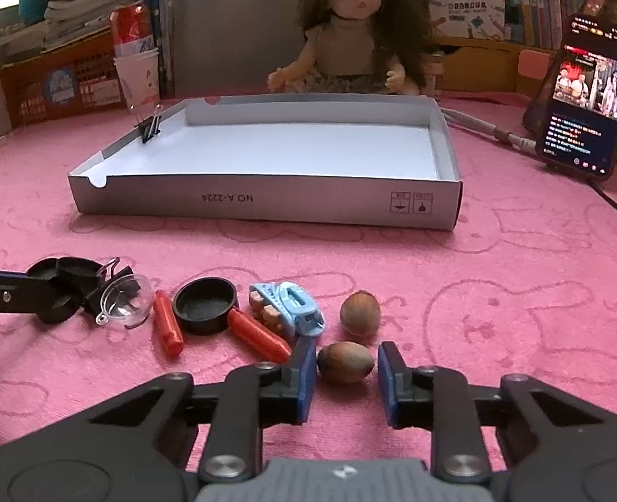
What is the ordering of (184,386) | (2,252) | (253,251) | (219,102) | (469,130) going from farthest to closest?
(219,102), (469,130), (2,252), (253,251), (184,386)

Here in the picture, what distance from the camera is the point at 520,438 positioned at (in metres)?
0.07

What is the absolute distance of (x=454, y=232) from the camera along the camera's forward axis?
10.22 inches

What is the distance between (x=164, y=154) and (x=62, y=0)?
0.51 metres

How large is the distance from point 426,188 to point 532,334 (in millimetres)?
110

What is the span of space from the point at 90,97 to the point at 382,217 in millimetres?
676

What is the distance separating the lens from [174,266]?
0.813ft

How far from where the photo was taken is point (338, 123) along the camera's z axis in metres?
0.45

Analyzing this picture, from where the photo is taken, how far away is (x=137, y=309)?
0.21 meters

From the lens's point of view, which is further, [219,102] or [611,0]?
[219,102]

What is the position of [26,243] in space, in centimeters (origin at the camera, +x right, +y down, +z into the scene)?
(-24.2, -0.6, 28.8)

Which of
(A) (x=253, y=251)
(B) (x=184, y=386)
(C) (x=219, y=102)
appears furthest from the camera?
(C) (x=219, y=102)

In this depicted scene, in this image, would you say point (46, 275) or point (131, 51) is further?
point (131, 51)

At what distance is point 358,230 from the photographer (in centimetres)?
26.8

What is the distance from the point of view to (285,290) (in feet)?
0.68

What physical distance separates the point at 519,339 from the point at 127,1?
29.04 inches

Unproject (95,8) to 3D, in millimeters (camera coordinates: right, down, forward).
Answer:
(-386, -422, 558)

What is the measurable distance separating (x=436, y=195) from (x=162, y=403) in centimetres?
21.1

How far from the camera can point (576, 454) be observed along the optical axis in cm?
5.0

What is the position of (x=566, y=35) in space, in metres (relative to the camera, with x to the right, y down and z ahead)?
(0.252, -0.218, 0.308)

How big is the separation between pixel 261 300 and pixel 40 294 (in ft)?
0.43

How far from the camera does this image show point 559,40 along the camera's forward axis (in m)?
0.50
